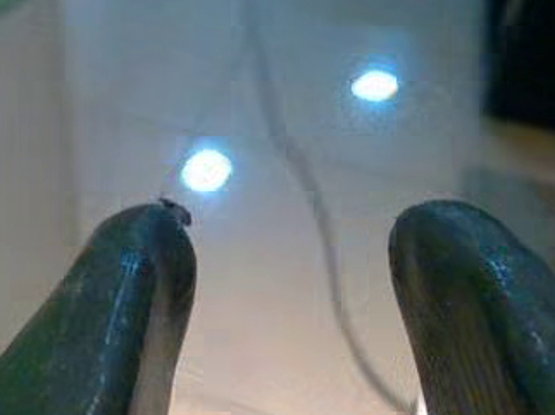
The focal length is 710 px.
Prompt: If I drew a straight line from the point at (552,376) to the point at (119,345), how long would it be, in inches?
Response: 1.5 in

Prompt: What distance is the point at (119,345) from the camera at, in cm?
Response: 6.5 cm

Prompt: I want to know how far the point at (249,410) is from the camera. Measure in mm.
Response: 906 mm

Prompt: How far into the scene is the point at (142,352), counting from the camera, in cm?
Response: 6.6 cm

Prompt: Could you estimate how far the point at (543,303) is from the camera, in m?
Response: 0.071 m

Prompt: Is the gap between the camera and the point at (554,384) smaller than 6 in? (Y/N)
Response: Y

